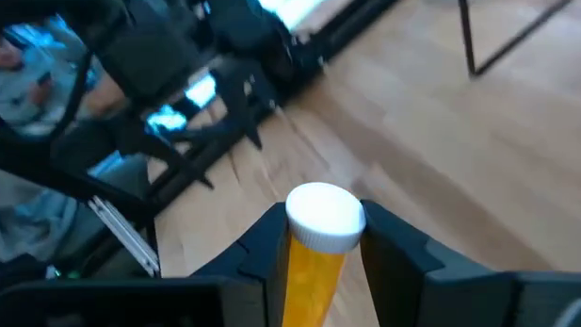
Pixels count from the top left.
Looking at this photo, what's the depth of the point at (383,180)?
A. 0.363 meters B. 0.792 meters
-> A. 0.363 meters
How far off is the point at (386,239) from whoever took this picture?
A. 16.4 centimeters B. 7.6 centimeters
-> B. 7.6 centimeters
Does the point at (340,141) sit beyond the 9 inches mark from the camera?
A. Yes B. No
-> A. Yes
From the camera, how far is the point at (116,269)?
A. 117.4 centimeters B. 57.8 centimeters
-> B. 57.8 centimeters
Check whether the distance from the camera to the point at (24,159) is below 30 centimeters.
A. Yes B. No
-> B. No
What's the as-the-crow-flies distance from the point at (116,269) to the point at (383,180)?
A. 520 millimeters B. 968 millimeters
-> A. 520 millimeters
